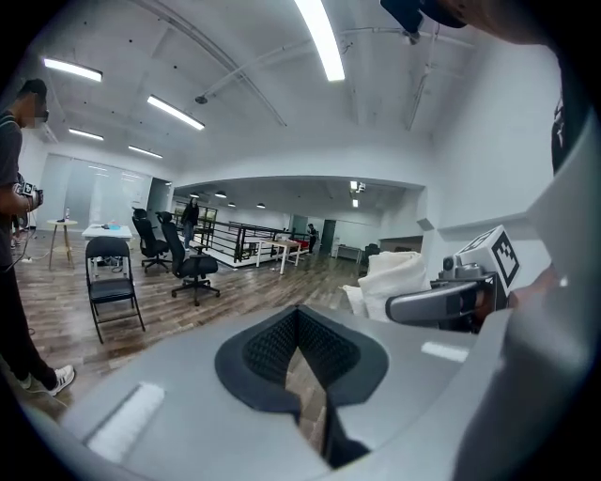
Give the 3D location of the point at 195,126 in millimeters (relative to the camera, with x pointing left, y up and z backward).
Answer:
(1944, 2161, -2002)

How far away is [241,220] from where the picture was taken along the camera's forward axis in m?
5.454

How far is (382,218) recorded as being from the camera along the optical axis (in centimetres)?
506.1

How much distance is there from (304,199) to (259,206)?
5.865 ft

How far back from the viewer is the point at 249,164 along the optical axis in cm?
311.7

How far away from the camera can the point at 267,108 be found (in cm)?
214.3

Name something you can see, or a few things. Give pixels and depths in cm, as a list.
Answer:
- cloth (393, 281): 13.0 cm

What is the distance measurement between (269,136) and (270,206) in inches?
111.81

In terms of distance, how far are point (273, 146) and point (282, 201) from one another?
108.87 inches

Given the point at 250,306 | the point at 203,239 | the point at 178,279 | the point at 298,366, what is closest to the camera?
the point at 298,366

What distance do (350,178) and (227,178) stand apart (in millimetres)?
3027

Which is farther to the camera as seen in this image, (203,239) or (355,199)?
(355,199)

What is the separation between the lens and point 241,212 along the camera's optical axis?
5.461 meters

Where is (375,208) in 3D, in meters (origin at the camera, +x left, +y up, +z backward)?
(-3.190, 1.145, -5.171)

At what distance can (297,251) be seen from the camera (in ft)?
14.938

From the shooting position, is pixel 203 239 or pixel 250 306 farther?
pixel 203 239

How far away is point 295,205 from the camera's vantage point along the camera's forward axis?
5553 mm

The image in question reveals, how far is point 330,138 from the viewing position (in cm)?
233.0
